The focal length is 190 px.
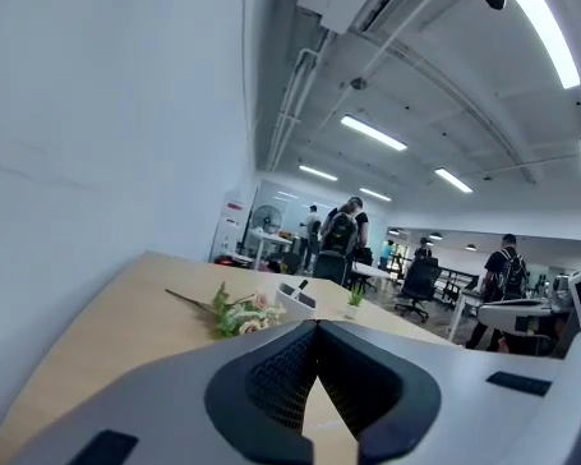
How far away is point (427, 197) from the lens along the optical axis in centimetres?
443.3

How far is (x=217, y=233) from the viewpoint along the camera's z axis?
98.82 inches

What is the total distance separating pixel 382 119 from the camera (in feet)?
10.52

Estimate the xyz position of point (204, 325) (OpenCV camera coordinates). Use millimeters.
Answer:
(-196, 208, 403)

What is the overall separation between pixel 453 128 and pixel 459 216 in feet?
7.43

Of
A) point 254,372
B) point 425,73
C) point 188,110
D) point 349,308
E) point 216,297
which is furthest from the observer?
point 425,73

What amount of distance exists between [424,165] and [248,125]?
4352 millimetres

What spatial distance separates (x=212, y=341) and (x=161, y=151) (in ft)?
2.57

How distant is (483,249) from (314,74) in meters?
5.18

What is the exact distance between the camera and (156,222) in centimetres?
86.4

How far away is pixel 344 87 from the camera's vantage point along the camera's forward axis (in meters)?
2.73

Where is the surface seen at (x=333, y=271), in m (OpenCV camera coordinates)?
(0.409, 0.376, 1.786)

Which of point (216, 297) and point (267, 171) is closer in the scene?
point (216, 297)

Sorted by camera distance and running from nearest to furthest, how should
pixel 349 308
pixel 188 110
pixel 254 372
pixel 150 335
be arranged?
pixel 254 372 → pixel 150 335 → pixel 349 308 → pixel 188 110

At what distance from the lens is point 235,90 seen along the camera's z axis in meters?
1.39

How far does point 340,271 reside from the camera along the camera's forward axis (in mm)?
1762

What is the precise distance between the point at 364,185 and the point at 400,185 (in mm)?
1071

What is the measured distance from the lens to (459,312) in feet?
6.58

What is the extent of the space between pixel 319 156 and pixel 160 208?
5008 mm

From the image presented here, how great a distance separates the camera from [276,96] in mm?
3024

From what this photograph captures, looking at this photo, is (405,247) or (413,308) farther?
(405,247)

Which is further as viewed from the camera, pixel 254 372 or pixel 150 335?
pixel 150 335

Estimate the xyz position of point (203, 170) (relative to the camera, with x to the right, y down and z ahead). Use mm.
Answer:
(-667, -464, 1384)
